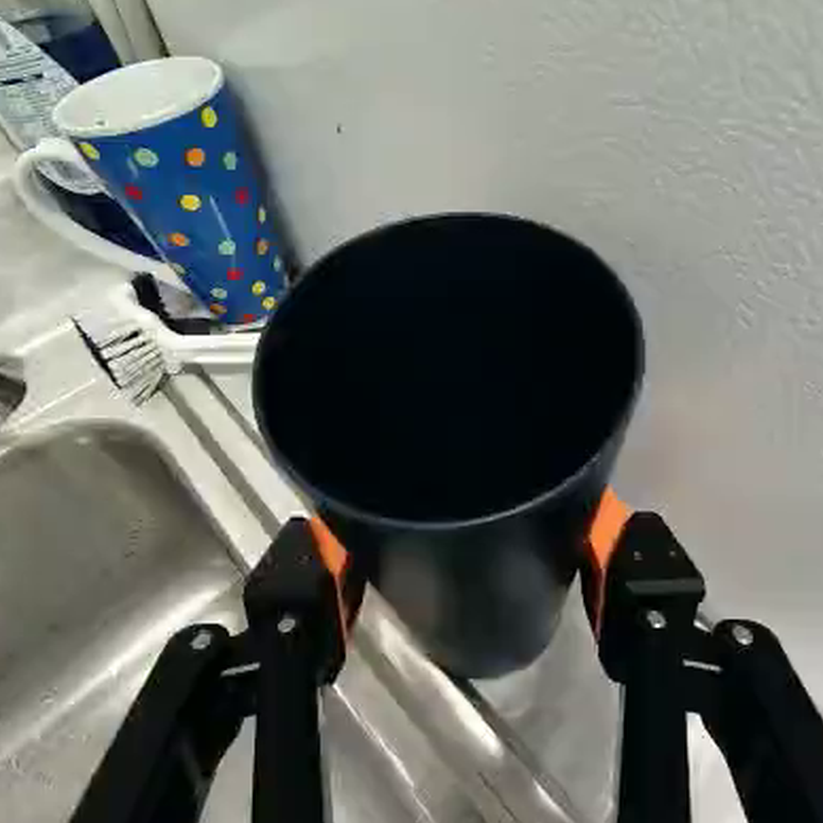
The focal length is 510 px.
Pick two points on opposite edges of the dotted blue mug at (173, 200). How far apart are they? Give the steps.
Physical span ≈ 12.6 cm
Edges: (68, 241), (258, 168)
Span in the image = √((258 − 68)² + (241 − 168)²) = 204 px
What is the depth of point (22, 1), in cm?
27.6
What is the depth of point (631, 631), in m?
0.122
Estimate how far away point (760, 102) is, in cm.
10.0
